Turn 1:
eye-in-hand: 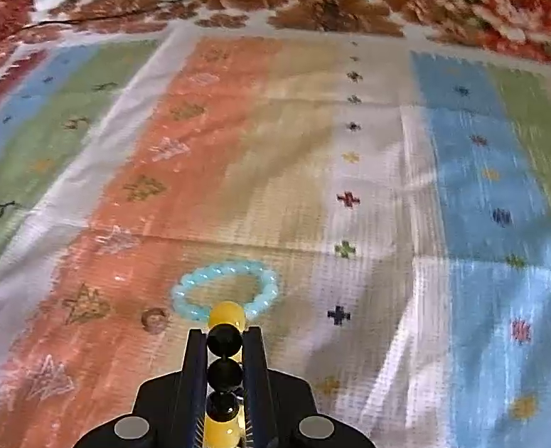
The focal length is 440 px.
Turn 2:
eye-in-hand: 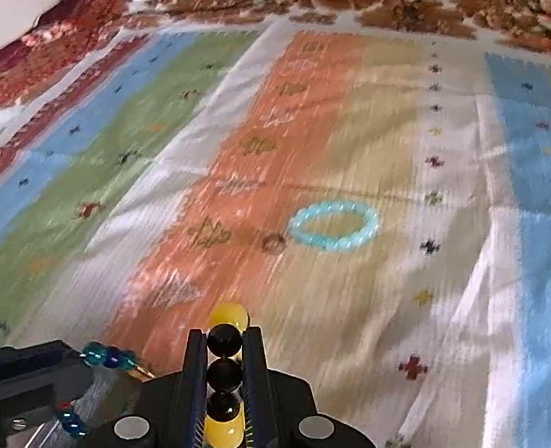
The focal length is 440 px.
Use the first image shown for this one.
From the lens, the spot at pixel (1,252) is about 352 millimeters away.
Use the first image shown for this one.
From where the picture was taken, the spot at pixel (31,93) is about 573 millimeters away.
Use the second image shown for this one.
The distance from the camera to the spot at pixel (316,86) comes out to 571 millimeters.
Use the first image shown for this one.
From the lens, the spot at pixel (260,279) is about 328 millimeters away.
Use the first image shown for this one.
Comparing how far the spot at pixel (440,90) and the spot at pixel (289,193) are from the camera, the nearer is the spot at pixel (289,193).
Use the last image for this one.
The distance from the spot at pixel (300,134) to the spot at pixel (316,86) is 121 millimeters.
